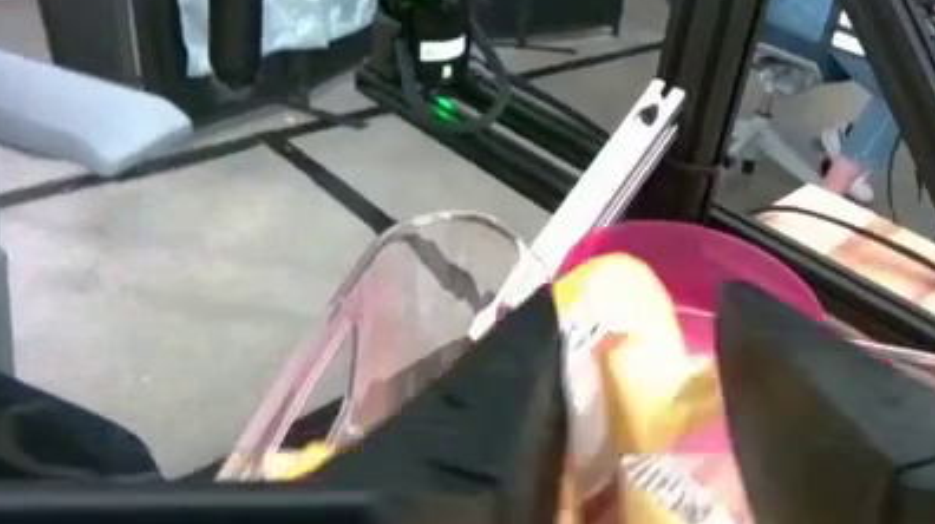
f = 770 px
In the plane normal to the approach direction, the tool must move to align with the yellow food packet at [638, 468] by 0.4 centimeters left and 1.3 centimeters down.
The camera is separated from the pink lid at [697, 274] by 38.6 centimeters.
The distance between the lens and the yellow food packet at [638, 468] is 10.0 centimeters.
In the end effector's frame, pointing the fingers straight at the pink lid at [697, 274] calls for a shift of 4.5 centimeters right and 11.9 centimeters down.
